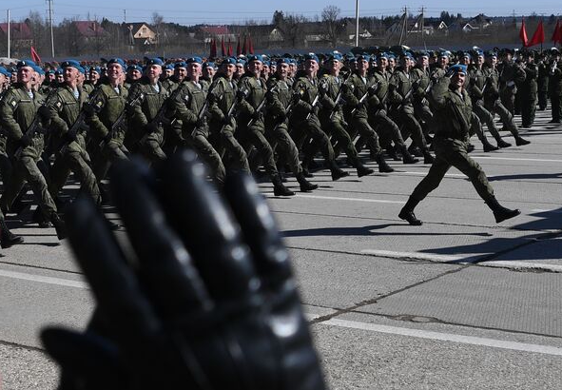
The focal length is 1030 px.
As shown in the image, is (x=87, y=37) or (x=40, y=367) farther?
(x=87, y=37)

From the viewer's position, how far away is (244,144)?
1501 cm

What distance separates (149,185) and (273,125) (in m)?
14.0

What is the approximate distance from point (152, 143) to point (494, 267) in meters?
5.53

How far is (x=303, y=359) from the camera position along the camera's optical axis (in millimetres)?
983

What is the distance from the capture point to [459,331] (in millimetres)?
6745

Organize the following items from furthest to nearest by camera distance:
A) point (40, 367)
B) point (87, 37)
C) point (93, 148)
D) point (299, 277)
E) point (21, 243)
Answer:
point (87, 37)
point (93, 148)
point (21, 243)
point (299, 277)
point (40, 367)

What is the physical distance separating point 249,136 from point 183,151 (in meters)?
13.9

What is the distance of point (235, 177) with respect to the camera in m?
0.97

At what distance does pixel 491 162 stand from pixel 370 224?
646cm

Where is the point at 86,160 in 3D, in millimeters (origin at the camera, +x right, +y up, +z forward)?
(-2179, 386, 11362)

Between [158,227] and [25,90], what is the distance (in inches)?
492

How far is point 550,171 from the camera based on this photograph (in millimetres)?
15614

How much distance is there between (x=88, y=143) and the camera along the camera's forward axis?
1314cm

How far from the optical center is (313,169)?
17.4 meters

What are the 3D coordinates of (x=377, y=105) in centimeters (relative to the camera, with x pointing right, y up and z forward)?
(161, 153, 1763)

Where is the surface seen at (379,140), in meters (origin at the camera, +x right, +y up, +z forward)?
(1.70, 0.96, 18.14)

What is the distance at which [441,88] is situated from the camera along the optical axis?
35.2 feet

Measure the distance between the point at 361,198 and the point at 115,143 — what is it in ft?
10.7

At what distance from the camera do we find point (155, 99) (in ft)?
44.0

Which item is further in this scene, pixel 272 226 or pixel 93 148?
pixel 93 148

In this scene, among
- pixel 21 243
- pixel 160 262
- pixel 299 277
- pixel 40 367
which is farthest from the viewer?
pixel 21 243
